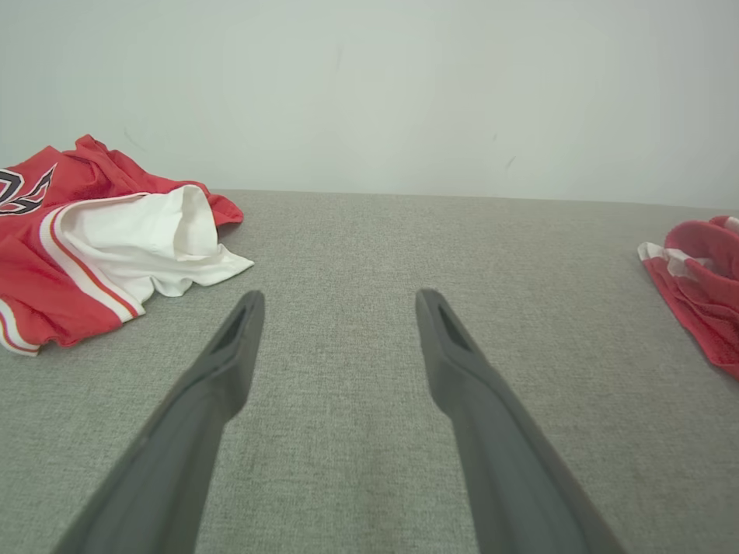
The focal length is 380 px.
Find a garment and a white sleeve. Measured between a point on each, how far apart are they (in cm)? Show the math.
Garment: at (71, 232), depth ~ 23.6 cm
White sleeve: at (144, 236), depth ~ 23.5 cm
Offset in the image plane ~ 4.8 cm
Depth offset = 23.6 - 23.5 = 0.1 cm
Total distance = sqrt(offset in the image plane**2 + depth offset**2) = sqrt(4.8**2 + 0.1**2) = 4.8 cm
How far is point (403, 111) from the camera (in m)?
0.537
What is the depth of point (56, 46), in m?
0.505
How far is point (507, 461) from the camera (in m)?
0.064
